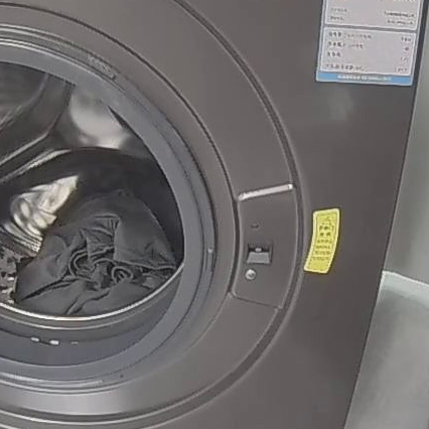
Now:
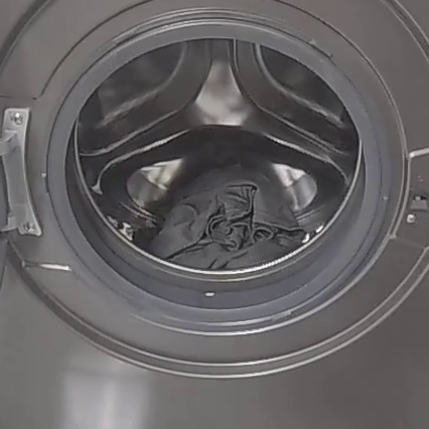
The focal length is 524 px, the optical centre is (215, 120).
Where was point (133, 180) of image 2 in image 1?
[14, 205]
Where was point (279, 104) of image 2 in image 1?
hidden
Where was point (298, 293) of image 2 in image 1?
[128, 353]
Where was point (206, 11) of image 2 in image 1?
out of view
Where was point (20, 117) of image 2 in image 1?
out of view
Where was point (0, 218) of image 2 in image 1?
out of view
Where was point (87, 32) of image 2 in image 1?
out of view
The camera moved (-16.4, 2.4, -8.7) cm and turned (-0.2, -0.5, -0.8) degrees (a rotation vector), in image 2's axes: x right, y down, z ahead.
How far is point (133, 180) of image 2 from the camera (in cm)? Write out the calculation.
In image 1: (14, 205)
Lens distortion: too large to triangulate
Depth ~ 83.3 cm
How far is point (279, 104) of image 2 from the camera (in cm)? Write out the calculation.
In image 1: hidden, so can't triangulate
Depth ~ 77.0 cm
